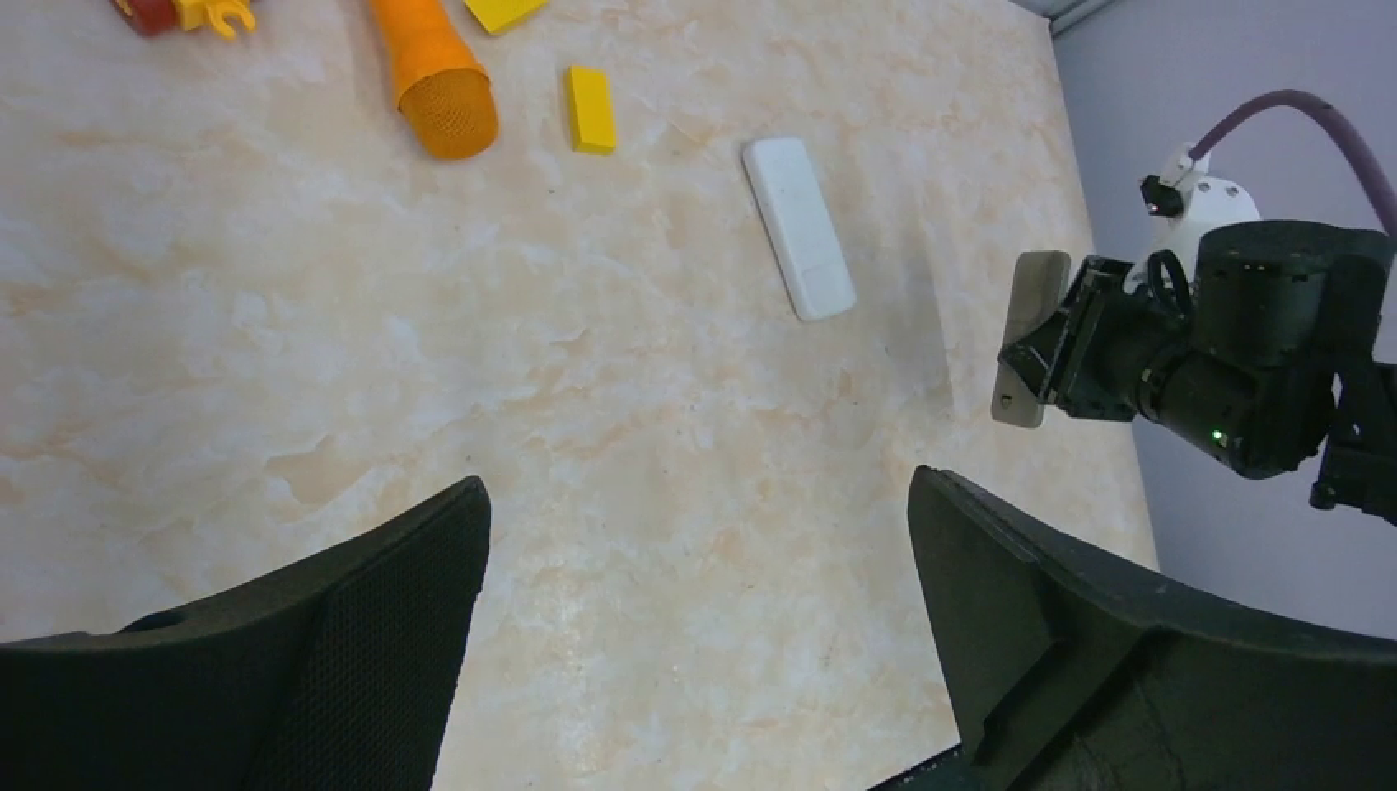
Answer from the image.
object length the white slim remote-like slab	5.2 in
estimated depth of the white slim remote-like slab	20.0 in
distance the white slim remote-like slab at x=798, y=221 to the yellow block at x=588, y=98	6.6 in
